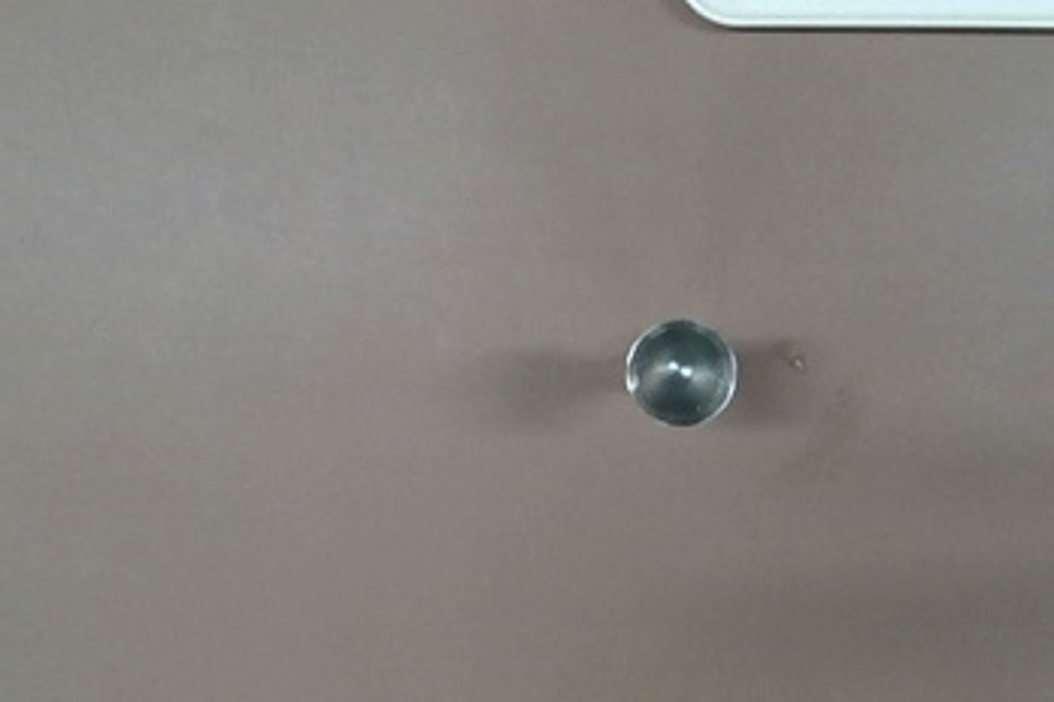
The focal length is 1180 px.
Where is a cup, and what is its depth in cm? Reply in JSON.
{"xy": [679, 370], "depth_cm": 59.5}
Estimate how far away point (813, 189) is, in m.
0.61
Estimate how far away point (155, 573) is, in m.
0.65
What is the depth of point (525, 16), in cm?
60.7
